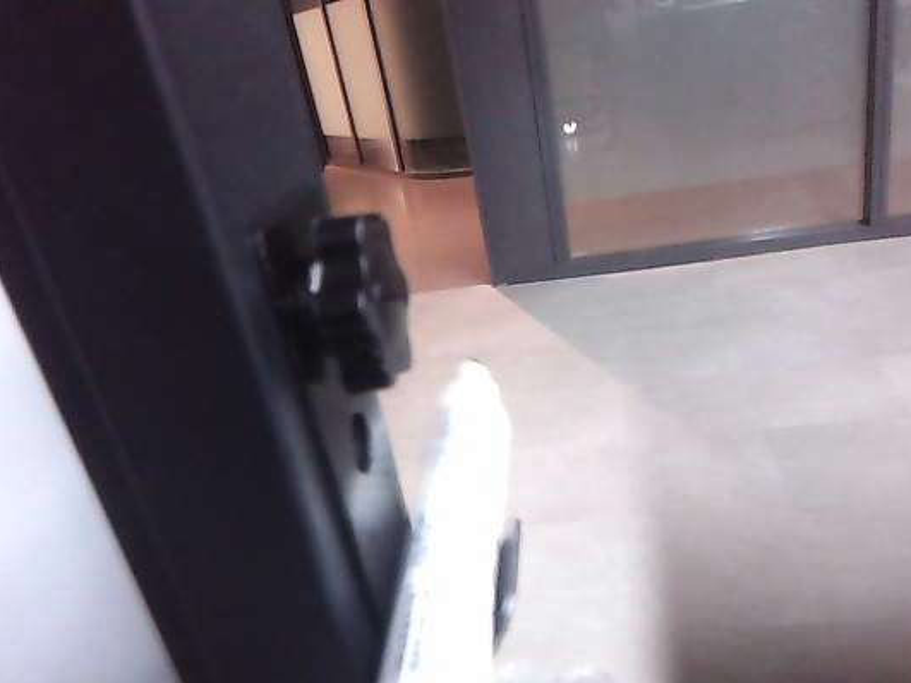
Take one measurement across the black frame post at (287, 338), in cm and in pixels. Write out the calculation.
True size ≈ 4.5 cm
Edge pixels: (71, 435), (405, 286)
Size in the image = √((405 − 71)² + (435 − 286)²) = 366 px
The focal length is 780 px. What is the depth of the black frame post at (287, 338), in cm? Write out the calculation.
Depth = focal length × true size / size in the image = 780 × 4.5 / 366 = 9.6 cm
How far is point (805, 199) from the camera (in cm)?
237.0
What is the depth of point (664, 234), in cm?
243.5
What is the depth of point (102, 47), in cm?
7.3
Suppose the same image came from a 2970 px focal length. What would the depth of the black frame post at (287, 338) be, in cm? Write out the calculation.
Depth = focal length × true size / size in the image = 2970 × 4.5 / 366 = 36.5 cm
